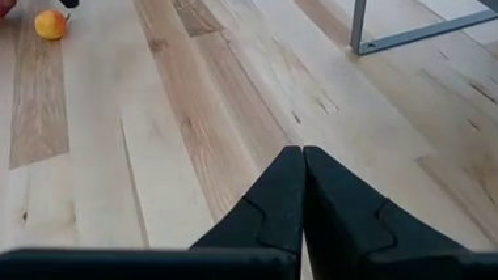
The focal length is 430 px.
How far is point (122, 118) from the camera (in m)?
0.368
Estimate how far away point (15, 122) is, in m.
0.371
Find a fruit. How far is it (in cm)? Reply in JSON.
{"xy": [50, 24], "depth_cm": 45.5}
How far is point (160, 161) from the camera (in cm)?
33.0
